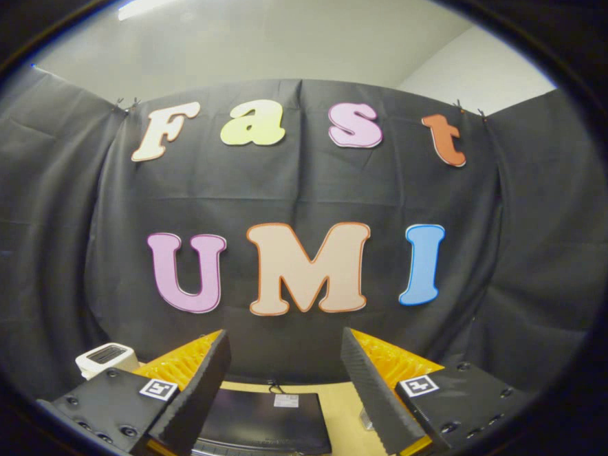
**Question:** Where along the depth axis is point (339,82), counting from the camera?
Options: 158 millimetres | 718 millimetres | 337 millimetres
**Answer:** 718 millimetres

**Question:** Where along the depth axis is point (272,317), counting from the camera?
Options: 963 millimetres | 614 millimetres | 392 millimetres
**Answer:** 614 millimetres

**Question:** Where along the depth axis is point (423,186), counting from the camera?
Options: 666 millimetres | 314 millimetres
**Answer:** 666 millimetres

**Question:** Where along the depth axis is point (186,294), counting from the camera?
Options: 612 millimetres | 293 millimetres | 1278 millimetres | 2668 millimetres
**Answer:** 612 millimetres

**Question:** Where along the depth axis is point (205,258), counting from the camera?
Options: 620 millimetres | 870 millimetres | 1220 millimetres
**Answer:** 620 millimetres

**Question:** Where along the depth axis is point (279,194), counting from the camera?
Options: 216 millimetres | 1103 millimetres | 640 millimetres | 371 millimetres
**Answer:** 640 millimetres

